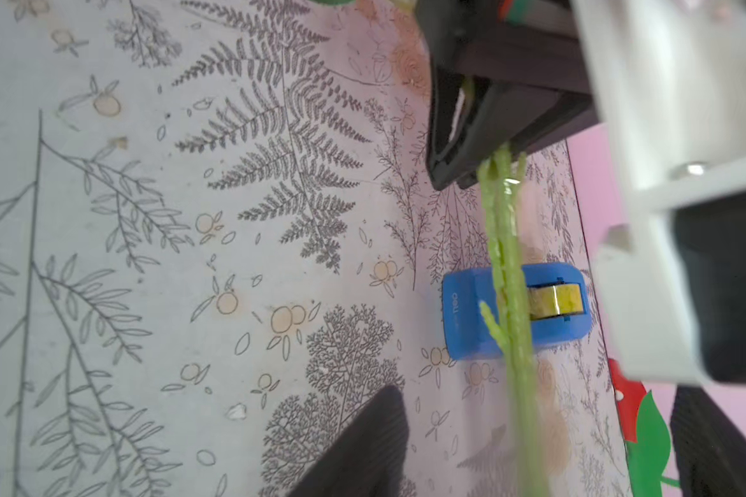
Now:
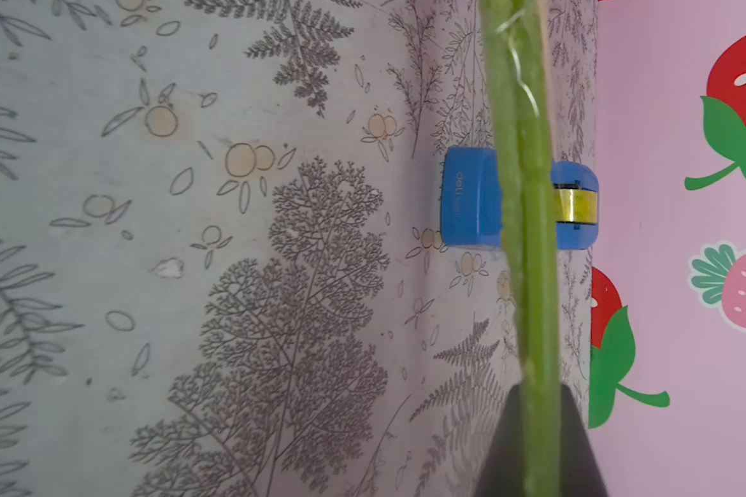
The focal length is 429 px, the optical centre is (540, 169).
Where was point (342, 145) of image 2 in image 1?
[355, 292]
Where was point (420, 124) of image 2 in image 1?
[416, 261]
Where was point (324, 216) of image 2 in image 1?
[347, 352]
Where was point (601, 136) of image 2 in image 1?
[591, 233]
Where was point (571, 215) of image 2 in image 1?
[557, 308]
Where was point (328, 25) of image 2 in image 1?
[336, 205]
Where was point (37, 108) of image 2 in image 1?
[153, 311]
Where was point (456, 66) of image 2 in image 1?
[441, 208]
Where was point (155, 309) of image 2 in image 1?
[229, 445]
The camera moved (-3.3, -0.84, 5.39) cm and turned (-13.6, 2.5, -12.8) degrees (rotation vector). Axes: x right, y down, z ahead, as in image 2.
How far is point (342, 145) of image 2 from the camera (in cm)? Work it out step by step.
Match in image 1: (355, 292)
Lens distortion: small, but non-square pixels can throw off triangulation
Estimated depth ≈ 18.5 cm
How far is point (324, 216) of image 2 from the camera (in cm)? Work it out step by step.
Match in image 1: (347, 352)
Lens distortion: small, but non-square pixels can throw off triangulation
Estimated depth ≈ 17.7 cm
